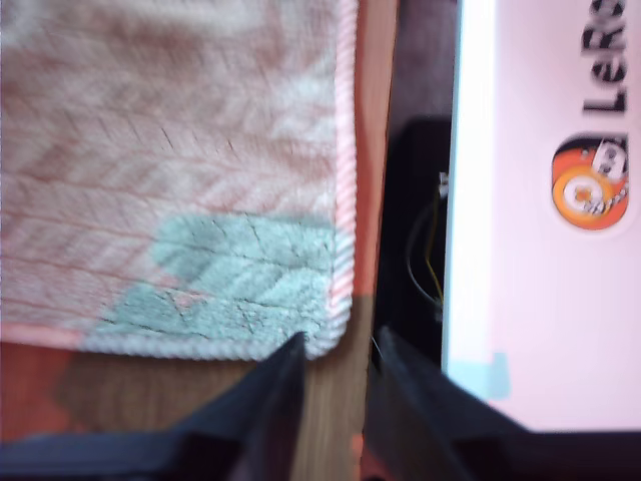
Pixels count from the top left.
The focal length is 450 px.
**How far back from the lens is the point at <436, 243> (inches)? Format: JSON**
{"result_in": 8.6}

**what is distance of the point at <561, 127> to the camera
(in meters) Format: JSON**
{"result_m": 0.219}

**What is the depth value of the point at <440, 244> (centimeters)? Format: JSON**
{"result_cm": 21.9}

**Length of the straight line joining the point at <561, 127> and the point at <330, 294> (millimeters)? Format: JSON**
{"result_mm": 137}

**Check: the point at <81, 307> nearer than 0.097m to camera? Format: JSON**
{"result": false}

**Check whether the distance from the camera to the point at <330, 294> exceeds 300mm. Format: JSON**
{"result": false}

